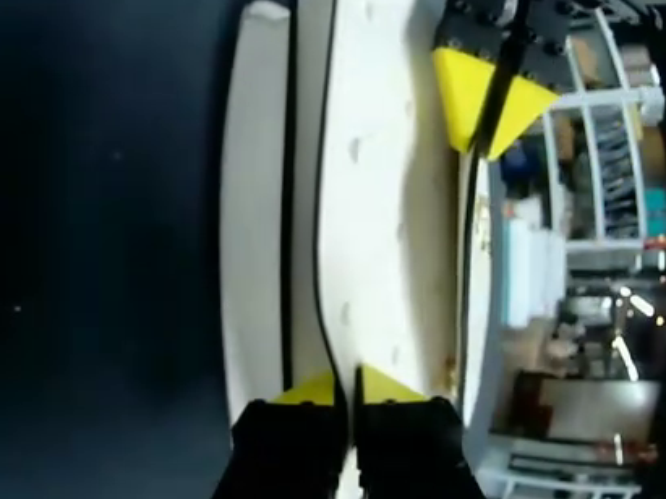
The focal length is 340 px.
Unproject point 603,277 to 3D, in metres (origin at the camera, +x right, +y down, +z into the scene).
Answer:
(2.366, 0.275, 2.333)

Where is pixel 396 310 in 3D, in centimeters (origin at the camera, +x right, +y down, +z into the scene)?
(2.2, 2.1, 11.7)

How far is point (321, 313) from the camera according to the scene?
88mm

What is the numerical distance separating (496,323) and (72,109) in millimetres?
487

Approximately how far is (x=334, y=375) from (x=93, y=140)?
4.03 inches

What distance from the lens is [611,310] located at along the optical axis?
317.5 centimetres

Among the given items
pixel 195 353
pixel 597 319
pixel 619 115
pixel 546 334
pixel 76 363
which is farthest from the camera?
pixel 546 334

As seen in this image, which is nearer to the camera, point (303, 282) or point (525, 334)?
point (303, 282)

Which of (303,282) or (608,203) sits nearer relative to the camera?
(303,282)

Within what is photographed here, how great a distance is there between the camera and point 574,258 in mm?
2398

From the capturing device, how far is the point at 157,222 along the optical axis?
10.3cm

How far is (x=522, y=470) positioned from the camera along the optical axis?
222.3 cm

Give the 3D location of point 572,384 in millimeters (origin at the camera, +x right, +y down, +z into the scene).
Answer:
(3424, 1997, 3802)

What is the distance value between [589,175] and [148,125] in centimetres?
290.4

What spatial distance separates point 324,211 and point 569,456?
3.42 metres

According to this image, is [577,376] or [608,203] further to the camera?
[577,376]

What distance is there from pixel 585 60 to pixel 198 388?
3149 mm

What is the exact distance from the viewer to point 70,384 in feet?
0.25

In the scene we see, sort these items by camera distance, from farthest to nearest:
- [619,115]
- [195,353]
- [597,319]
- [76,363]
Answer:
[597,319], [619,115], [195,353], [76,363]

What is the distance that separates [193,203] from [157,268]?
1.03 inches

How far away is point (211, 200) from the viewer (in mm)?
119

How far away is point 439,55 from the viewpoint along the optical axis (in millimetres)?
105

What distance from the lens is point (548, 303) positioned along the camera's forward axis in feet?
4.62
